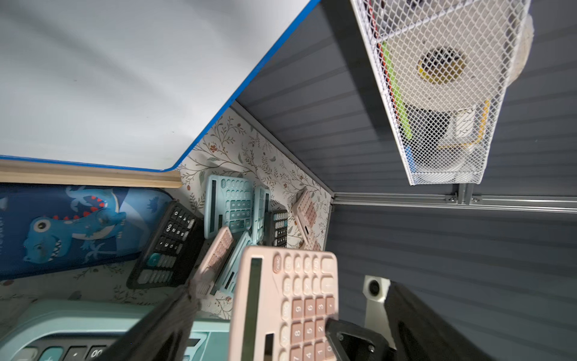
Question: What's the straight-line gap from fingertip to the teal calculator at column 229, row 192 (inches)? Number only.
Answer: 14.9

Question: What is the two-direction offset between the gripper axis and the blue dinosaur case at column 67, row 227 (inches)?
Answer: 10.6 left, then 2.8 down

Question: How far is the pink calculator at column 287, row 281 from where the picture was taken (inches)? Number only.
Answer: 8.3

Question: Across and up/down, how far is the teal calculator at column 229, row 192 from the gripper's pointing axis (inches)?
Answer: 5.1 left, then 5.4 down

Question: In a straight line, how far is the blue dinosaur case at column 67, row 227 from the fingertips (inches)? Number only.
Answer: 12.2

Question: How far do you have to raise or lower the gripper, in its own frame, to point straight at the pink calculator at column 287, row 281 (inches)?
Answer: 3.8 down

